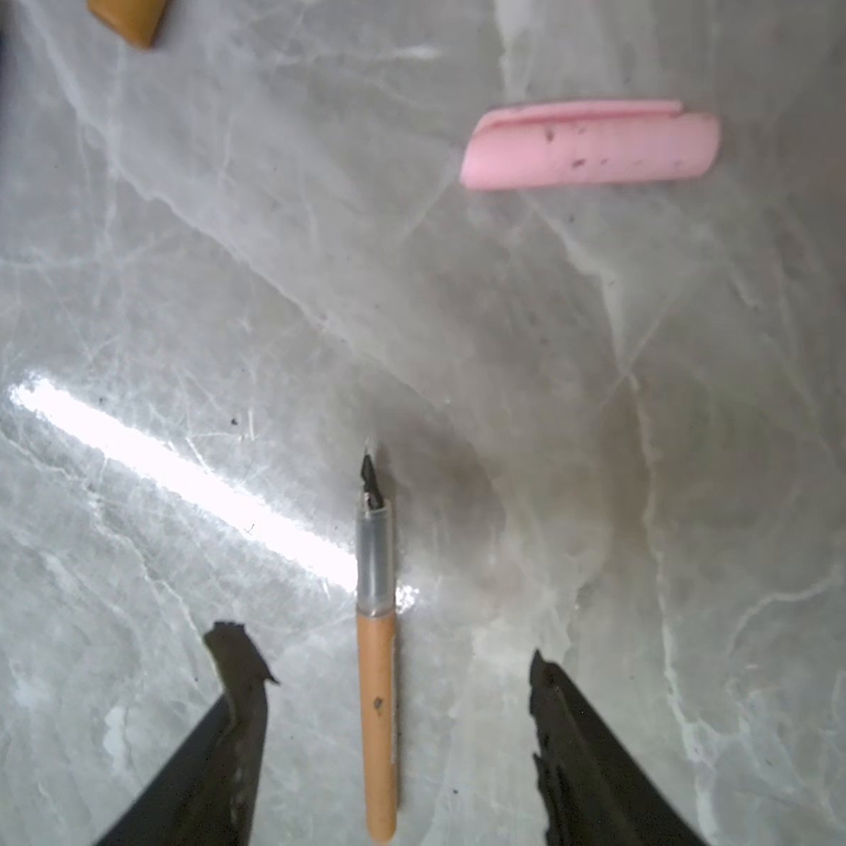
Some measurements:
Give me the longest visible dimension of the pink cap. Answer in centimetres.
Roughly 5.8 centimetres at its longest.
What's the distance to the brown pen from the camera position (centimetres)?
The depth is 14.3 centimetres.
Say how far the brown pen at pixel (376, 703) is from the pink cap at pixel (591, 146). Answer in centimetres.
I'd say 15.1 centimetres.
